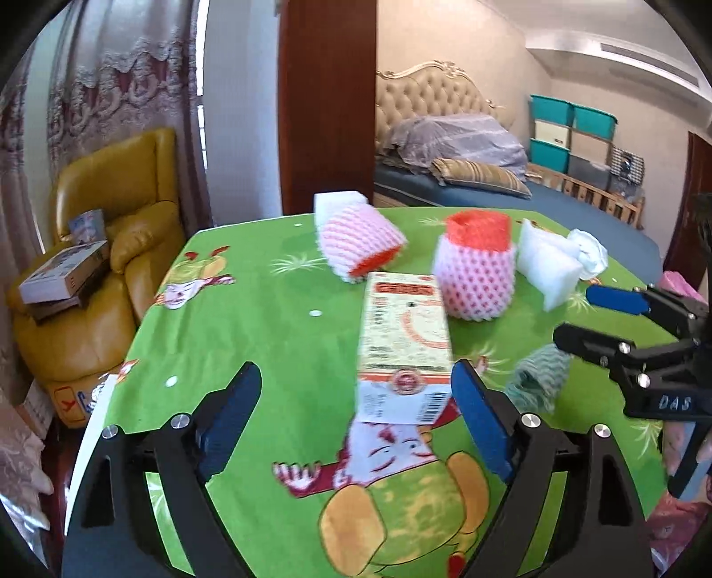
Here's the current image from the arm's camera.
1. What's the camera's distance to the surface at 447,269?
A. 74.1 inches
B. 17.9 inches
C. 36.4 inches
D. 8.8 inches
D. 8.8 inches
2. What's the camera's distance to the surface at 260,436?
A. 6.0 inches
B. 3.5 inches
A. 6.0 inches
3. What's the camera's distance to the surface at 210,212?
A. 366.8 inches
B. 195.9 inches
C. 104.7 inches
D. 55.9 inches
D. 55.9 inches
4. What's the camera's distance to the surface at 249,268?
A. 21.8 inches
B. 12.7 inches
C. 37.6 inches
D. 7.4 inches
B. 12.7 inches
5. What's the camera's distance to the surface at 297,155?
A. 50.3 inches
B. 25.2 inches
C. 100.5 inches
B. 25.2 inches
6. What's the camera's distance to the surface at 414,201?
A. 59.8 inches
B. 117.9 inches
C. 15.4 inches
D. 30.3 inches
A. 59.8 inches
